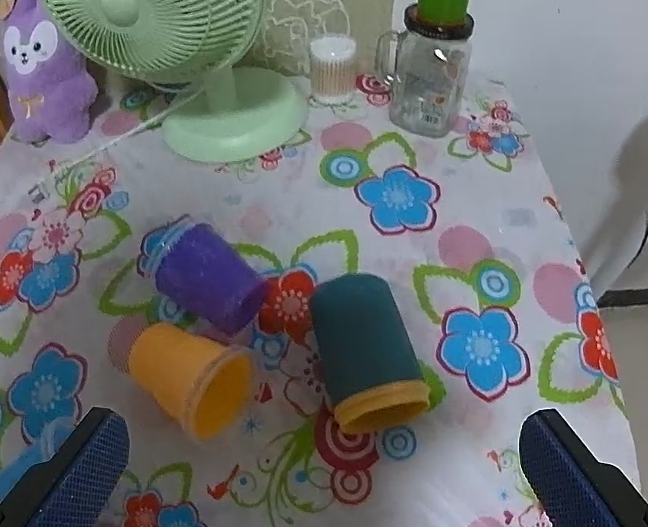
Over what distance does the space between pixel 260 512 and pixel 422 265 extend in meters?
0.249

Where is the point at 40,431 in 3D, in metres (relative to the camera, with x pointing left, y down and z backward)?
(0.238, 0.138, -0.325)

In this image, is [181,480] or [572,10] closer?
[181,480]

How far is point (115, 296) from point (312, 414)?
0.691 ft

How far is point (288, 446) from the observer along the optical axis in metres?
0.325

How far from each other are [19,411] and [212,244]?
231mm

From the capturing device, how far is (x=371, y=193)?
46.8cm

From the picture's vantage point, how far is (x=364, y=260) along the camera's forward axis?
419 mm

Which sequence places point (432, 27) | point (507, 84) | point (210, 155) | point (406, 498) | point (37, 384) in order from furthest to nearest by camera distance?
point (507, 84) > point (210, 155) > point (432, 27) > point (37, 384) > point (406, 498)

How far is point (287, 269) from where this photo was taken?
41.5cm

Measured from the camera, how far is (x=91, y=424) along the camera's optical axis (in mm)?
94

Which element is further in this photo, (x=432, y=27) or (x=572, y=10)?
(x=572, y=10)

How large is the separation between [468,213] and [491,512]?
0.920ft

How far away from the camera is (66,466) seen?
80 mm

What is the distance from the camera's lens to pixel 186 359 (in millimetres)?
297

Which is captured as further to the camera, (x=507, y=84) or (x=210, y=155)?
(x=507, y=84)

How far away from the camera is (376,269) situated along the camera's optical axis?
16.29 inches

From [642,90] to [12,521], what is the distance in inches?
33.57

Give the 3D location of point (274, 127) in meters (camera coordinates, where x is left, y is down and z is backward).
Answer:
(0.055, -0.151, -0.507)

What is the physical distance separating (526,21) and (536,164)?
0.217 m

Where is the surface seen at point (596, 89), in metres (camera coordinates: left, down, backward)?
(-0.424, -0.275, -0.610)

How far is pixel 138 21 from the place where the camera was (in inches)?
12.43

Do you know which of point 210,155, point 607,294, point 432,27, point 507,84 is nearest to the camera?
point 432,27
